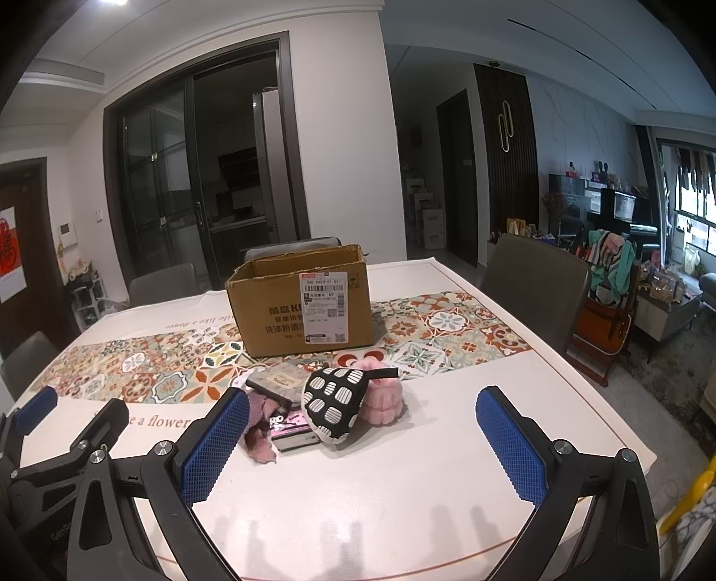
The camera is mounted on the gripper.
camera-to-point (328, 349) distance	0.5 meters.
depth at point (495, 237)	2.4 meters.
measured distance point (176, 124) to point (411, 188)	3.3 meters.
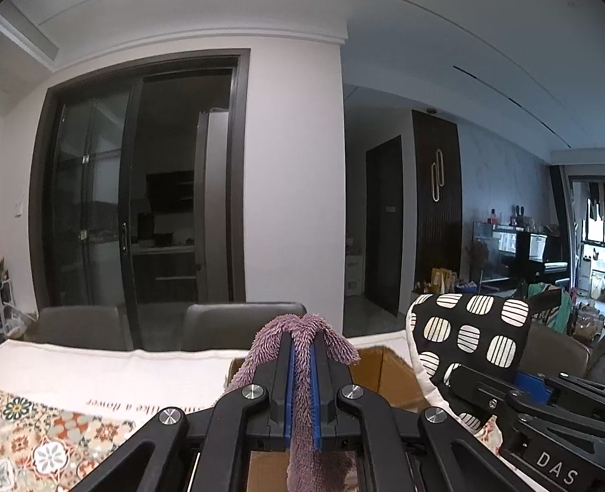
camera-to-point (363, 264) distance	3.7 meters.
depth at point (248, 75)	1.4 meters.
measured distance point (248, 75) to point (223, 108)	0.3 meters.
